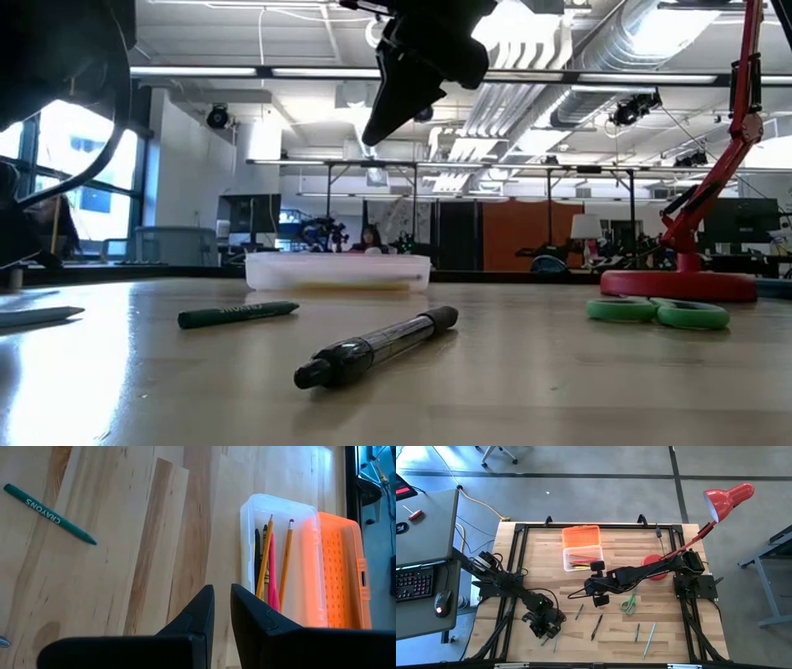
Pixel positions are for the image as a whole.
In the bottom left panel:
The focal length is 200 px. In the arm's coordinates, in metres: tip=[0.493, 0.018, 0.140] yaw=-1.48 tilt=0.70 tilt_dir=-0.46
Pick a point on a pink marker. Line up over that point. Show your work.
Pink marker: at (272, 579)
Spot straight below the gripper: (161, 597)
Error right in the image ≈ 0.155 m
Error up in the image ≈ 0.028 m
Image right, in the arm's axes = (cos(yaw), sin(yaw)) = (cos(-1.48), sin(-1.48)) = (0.091, -0.996)
Image up, in the arm's axes = (-sin(yaw), cos(yaw)) = (0.996, 0.091)
Move = error right × image right + error up × image up = 0.155 × (0.091, -0.996) + 0.028 × (0.996, 0.091) = (0.042, -0.152) m
Goal = tip + move = (0.493, 0.018) + (0.042, -0.152) = (0.535, -0.134) m
Length of the move = √(0.042² + (-0.152)²) = 0.158 m
Lined up before moving (within 0.02 m)? 0.158 ≥ 0.02, so no
